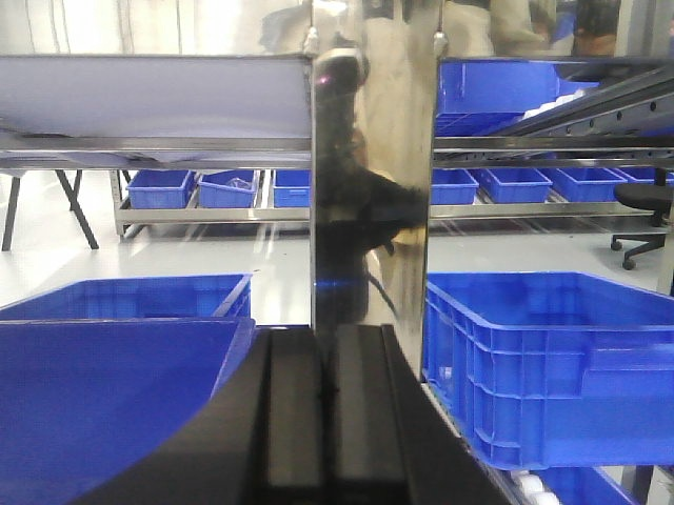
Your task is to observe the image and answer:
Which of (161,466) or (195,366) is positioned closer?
(161,466)

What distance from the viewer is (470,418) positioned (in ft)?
1.990

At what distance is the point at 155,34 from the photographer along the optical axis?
0.225m

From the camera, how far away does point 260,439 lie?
8.2 cm

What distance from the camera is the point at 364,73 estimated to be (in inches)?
7.80

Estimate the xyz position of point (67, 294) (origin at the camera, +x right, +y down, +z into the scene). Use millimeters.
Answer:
(-434, 105, 875)

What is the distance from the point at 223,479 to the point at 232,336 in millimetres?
440

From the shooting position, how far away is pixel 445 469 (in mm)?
72

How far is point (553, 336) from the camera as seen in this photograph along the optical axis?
1.733 ft

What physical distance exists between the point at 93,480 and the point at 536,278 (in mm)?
752

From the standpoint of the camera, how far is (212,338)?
1.622ft

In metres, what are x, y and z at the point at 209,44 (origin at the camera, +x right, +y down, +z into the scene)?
(-0.049, -0.077, 0.215)

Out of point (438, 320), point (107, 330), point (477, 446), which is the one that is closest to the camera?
point (107, 330)

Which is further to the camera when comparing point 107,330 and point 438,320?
point 438,320

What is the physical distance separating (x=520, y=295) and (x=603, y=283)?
0.131m

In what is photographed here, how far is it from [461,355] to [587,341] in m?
0.157

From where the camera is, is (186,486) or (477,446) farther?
(477,446)

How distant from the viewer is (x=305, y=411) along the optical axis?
0.297 ft

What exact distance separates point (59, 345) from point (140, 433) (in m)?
0.113

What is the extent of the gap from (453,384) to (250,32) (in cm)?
58.1

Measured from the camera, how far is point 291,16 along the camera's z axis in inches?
7.49

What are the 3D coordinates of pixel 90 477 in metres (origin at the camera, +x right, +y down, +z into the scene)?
(-0.232, 0.241, 0.512)

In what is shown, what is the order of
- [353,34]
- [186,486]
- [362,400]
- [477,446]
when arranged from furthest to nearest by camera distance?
[477,446] > [353,34] > [362,400] > [186,486]
